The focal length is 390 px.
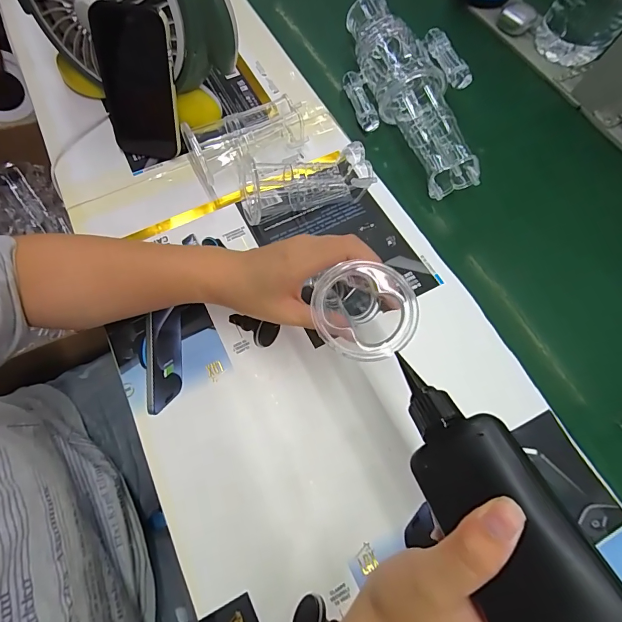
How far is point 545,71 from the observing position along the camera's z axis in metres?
0.544

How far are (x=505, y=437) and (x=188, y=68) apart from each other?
425 millimetres

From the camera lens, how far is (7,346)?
1.030 feet

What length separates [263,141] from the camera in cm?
41.7

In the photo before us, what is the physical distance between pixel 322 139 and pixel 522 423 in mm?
351

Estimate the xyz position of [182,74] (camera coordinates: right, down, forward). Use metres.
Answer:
(-0.138, -0.254, 0.377)

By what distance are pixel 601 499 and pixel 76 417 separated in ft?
1.660

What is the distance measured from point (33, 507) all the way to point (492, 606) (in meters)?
0.266

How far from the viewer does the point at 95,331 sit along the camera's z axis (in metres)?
0.490

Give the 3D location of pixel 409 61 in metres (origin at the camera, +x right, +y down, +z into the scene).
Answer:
(0.110, -0.286, 0.434)

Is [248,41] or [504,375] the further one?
[248,41]

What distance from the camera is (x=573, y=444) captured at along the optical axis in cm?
37.5

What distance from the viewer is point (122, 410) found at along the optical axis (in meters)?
0.448

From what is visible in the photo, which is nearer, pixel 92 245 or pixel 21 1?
pixel 92 245

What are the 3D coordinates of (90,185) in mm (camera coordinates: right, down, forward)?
(-248, -141, 397)

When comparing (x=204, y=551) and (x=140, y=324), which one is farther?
(x=140, y=324)

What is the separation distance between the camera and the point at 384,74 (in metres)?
0.454

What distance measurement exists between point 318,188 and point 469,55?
388 mm

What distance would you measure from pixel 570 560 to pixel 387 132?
44.6 centimetres

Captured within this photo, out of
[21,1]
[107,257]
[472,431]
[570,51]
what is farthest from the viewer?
[570,51]

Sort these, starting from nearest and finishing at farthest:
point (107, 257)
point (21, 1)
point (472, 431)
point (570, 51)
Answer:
point (472, 431) < point (107, 257) < point (21, 1) < point (570, 51)

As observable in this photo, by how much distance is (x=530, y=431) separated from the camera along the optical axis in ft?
1.244

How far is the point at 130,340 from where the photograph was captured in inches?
14.17
